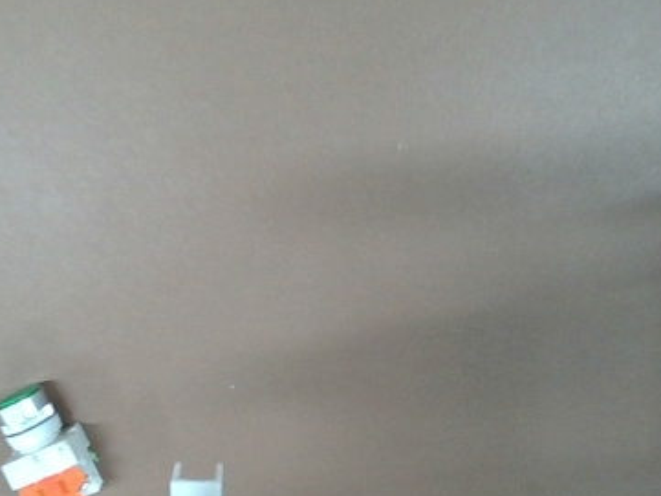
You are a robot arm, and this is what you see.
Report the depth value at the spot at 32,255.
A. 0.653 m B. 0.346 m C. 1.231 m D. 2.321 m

B

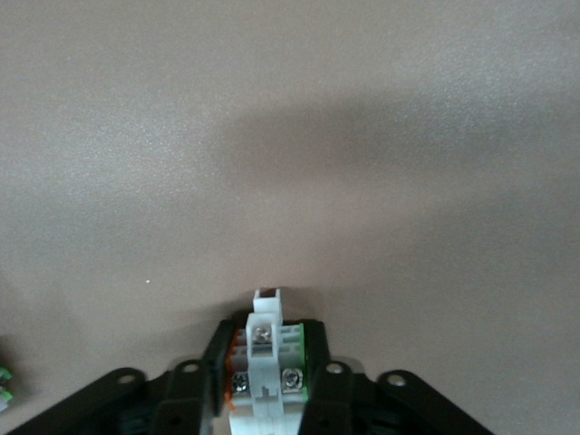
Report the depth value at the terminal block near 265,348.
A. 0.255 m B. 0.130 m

B

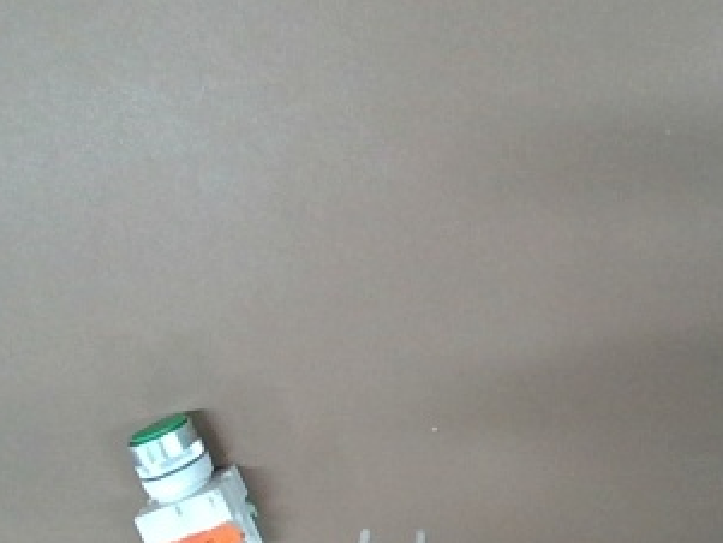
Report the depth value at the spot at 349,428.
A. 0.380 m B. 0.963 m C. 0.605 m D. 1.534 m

A

